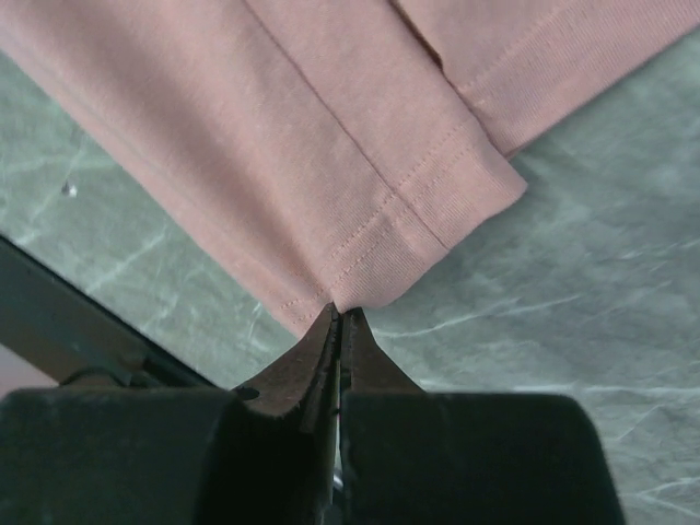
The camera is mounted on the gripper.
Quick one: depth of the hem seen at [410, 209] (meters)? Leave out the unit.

0.151

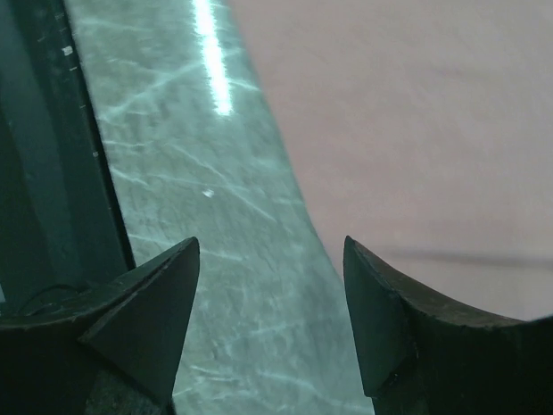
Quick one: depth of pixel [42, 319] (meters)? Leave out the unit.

0.068

